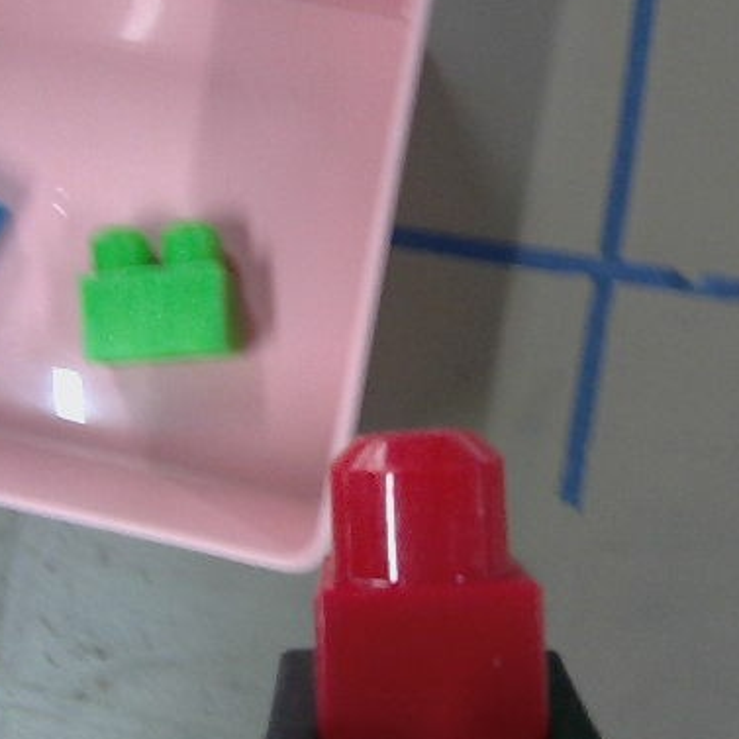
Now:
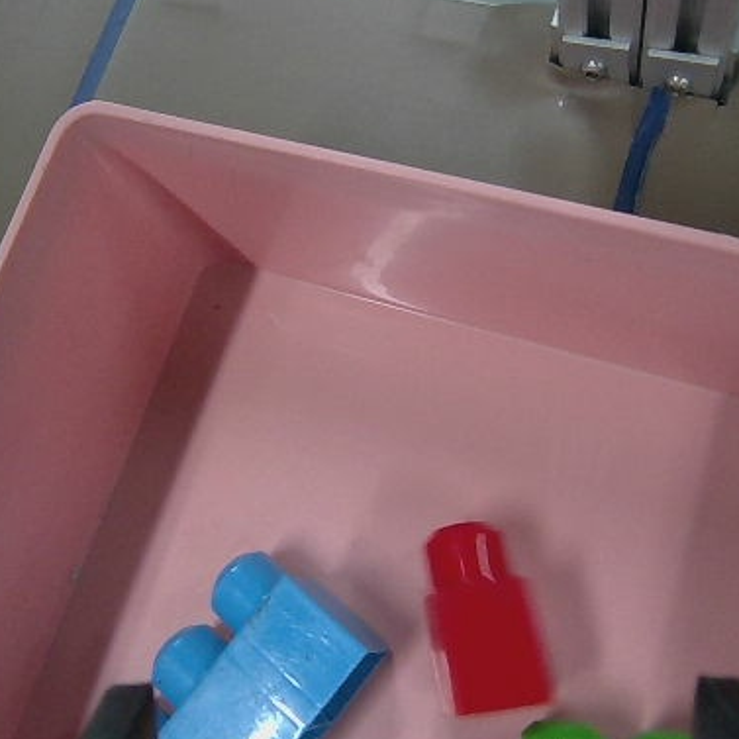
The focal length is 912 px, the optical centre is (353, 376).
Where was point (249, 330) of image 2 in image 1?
out of view
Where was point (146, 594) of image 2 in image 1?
out of view
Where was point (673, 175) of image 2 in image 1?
out of view
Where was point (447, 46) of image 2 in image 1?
out of view
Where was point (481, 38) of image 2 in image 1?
out of view
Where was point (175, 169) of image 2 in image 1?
out of view
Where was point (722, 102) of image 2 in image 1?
out of view
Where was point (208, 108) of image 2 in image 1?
out of view
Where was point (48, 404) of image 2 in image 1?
out of view
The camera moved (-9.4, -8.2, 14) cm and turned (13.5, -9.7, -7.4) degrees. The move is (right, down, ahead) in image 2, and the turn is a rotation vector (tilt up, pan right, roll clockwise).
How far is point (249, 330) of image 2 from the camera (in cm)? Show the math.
Match in image 1: out of view, so can't triangulate
Estimated depth ~ 36.2 cm
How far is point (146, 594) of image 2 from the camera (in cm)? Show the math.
Match in image 1: out of view, so can't triangulate
Estimated depth ~ 34.4 cm
